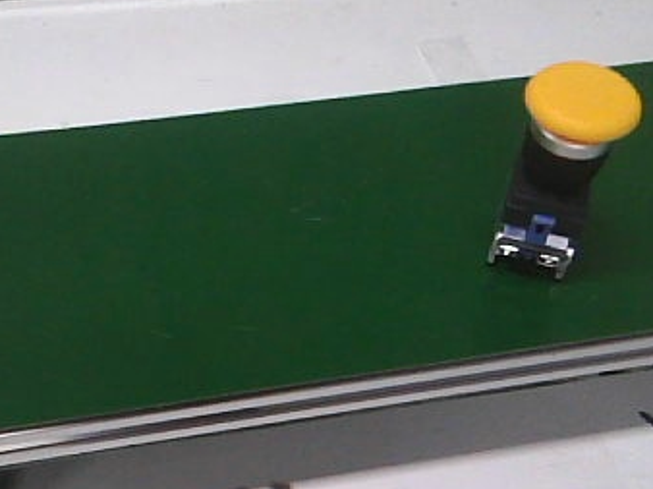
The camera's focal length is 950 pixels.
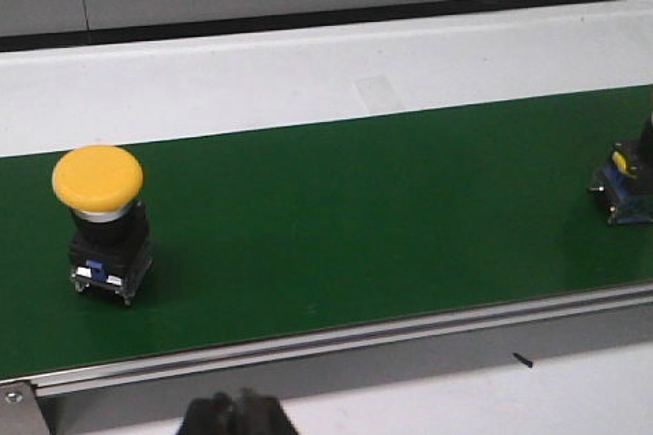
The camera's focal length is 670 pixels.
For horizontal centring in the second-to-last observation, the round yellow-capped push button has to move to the left.
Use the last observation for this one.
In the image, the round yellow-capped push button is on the left.
